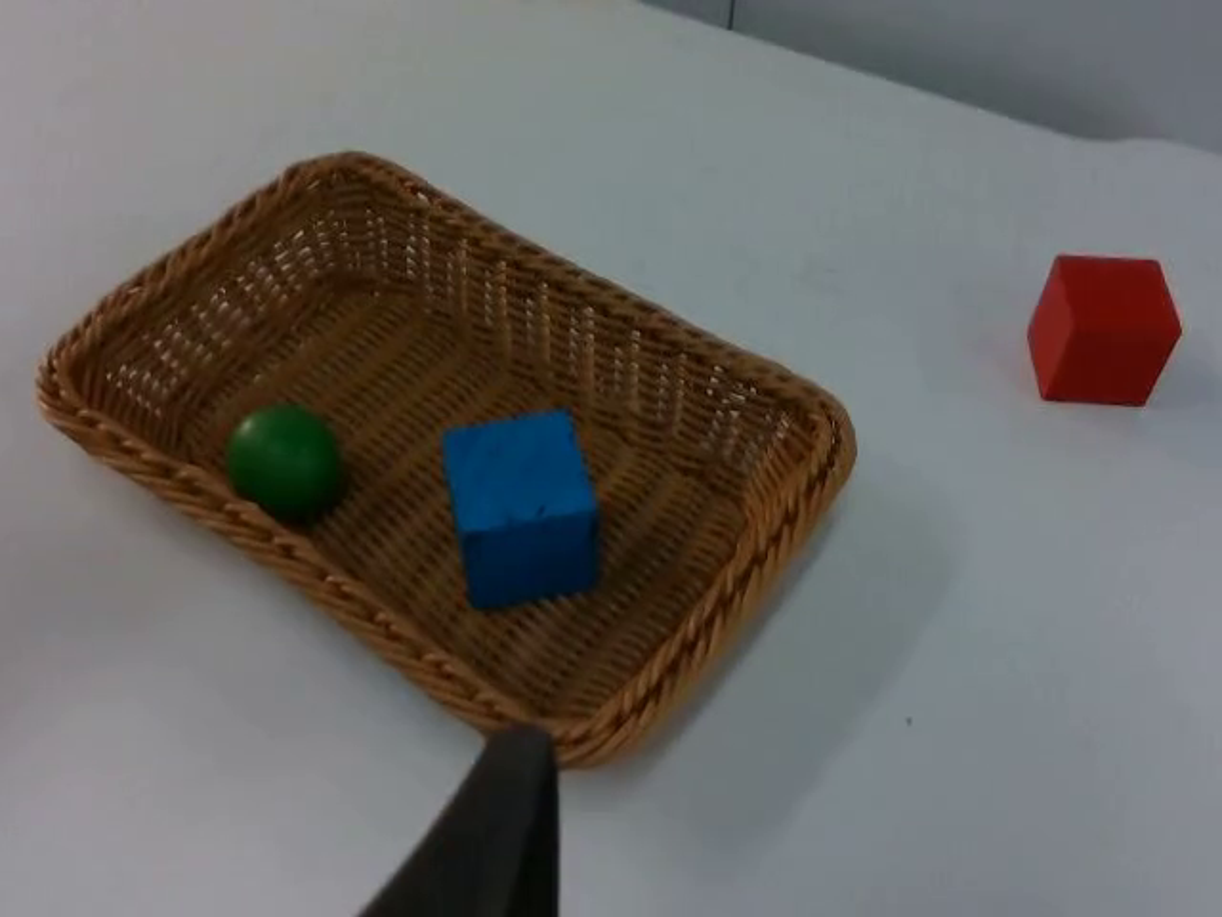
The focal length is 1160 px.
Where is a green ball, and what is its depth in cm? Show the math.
Position in the image: (281, 453)
Edge pixels: (236, 428), (340, 495)
Span in the image = √((340 - 236)² + (495 - 428)²) = 124 px
Real span ≈ 4.8 cm
Distance = focal length × real span / span in the image = 1160 × 4.8 / 124 = 44.9 cm
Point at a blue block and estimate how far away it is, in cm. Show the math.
Position in the image: (524, 505)
Edge pixels: (508, 420), (541, 596)
Span in the image = √((541 - 508)² + (596 - 420)²) = 179 px
Real span ≈ 6.9 cm
Distance = focal length × real span / span in the image = 1160 × 6.9 / 179 = 44.7 cm
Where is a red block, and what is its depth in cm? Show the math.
Position in the image: (1104, 323)
Edge pixels: (1030, 325), (1179, 335)
Span in the image = √((1179 - 1030)² + (335 - 325)²) = 149 px
Real span ≈ 7.0 cm
Distance = focal length × real span / span in the image = 1160 × 7.0 / 149 = 54.5 cm
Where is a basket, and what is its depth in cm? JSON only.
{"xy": [350, 295], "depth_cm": 56.3}
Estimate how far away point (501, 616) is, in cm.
44.8
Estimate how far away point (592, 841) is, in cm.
40.4
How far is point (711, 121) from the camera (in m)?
0.704
